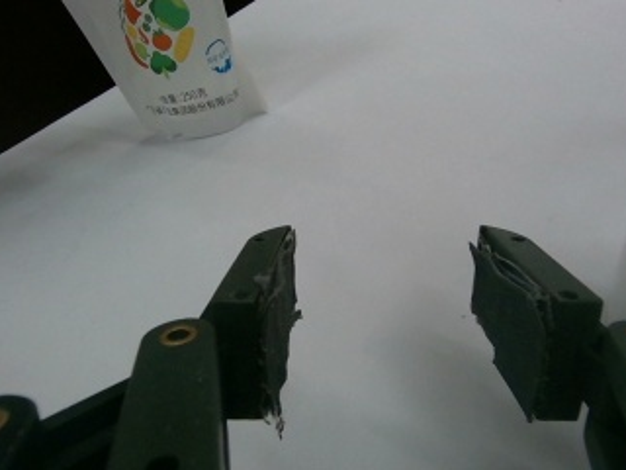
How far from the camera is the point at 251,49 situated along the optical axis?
1.218 feet

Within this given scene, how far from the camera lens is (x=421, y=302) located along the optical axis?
0.138m

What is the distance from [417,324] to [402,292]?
1.4cm

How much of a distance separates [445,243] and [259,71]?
234 millimetres

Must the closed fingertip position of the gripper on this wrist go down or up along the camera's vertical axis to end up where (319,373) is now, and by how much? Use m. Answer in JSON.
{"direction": "down", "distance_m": 0.036}

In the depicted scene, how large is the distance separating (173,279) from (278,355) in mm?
116

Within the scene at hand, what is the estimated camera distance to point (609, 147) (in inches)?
6.25

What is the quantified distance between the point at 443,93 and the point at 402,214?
96 millimetres

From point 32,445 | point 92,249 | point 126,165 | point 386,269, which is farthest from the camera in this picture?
point 126,165

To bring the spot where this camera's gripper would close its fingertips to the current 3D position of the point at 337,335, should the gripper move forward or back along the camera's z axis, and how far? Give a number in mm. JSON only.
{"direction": "forward", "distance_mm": 28}

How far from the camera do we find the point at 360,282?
0.152 metres

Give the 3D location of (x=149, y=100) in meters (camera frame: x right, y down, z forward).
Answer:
(-0.098, -0.081, 0.265)

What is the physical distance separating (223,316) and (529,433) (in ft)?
0.267

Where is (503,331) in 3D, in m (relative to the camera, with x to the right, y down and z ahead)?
(0.037, 0.019, 0.078)

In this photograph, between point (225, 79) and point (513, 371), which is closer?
point (513, 371)

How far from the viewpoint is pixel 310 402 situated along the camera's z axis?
0.126 meters

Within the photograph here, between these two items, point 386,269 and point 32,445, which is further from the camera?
point 386,269

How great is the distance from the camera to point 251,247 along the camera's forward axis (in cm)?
9.3

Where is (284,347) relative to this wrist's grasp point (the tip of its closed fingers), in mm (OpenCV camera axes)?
(-24, 16, -24)

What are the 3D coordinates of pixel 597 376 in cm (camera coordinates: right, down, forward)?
(4.3, 2.1, 6.0)

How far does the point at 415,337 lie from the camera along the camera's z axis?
5.09 inches

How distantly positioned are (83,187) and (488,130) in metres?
0.241

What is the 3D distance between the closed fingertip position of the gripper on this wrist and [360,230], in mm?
60

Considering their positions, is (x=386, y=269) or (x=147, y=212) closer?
(x=386, y=269)

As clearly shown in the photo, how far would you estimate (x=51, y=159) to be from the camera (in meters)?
0.326

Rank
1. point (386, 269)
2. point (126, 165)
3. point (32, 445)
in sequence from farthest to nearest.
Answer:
point (126, 165) > point (386, 269) > point (32, 445)

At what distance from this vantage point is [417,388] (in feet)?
0.387
